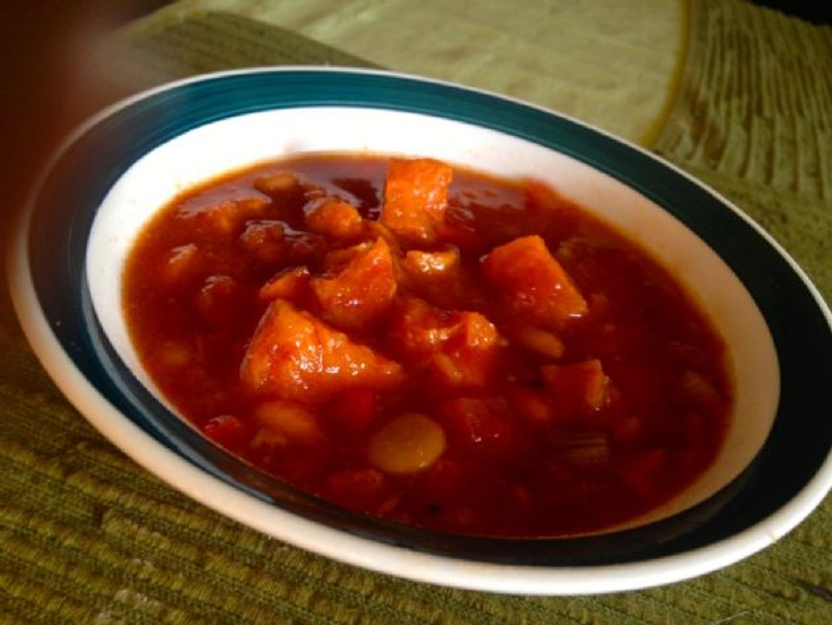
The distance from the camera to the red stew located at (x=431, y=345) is 30.3 cm.
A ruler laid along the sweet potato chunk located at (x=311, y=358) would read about 3.4 cm.
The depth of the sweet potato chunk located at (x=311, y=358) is 29.0 cm.
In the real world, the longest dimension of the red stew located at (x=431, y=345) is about 14.0 cm.
